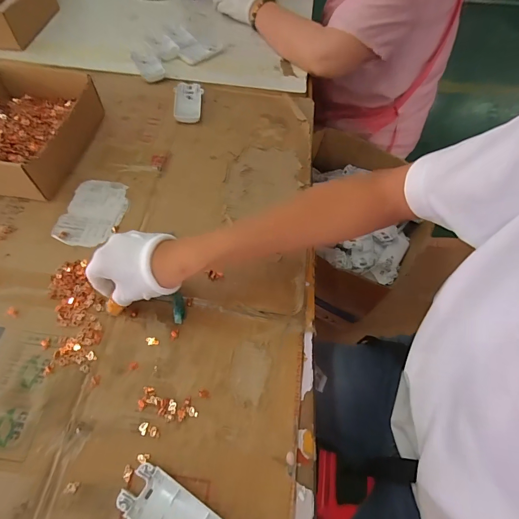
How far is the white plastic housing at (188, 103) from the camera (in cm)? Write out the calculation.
Endpoints: (188, 83), (188, 123)
Physical size ≈ 7.3 cm
Apparent size = 123 - 83 = 40 px
Focal length ≈ 350 px
Distance from the camera = focal length · physical size / apparent size = 350 · 7.3 / 40 = 63.9 cm
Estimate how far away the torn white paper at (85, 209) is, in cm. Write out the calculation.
Endpoints: (114, 182), (75, 246)
Physical size ≈ 10.9 cm
Apparent size = √((114 - 75)² + (246 - 182)²) = 75 px
Distance from the camera = focal length · physical size / apparent size = 350 · 10.9 / 75 = 50.9 cm
